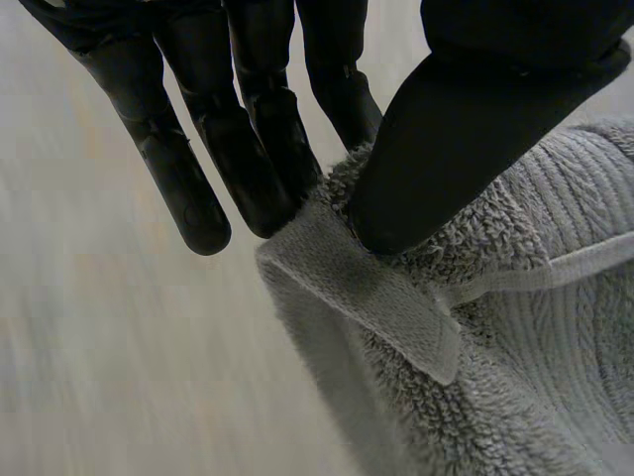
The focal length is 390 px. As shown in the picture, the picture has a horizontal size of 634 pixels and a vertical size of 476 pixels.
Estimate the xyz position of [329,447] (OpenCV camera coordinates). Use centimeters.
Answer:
(1.6, 28.0, 52.4)

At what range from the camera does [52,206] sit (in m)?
0.488

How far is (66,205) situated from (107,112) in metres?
0.135

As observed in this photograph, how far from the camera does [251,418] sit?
1.666 feet

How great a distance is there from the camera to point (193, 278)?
0.516 metres

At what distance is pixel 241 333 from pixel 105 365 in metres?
0.169

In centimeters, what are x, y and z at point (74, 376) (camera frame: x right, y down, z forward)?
(-29.7, 16.5, 47.1)

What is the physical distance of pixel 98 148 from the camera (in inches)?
20.00

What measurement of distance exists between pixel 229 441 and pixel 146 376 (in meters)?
0.136

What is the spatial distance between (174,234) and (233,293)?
0.362 ft

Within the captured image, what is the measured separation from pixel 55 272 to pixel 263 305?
0.859ft

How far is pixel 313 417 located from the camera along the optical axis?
0.525m

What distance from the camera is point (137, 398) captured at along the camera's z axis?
48.2 centimetres

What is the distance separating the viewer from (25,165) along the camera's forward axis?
487 mm

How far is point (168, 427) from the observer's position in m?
0.485

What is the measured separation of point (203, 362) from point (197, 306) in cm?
7.2

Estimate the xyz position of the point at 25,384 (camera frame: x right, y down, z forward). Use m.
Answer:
(-0.348, 0.170, 0.459)

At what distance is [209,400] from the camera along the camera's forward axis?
1.640 feet
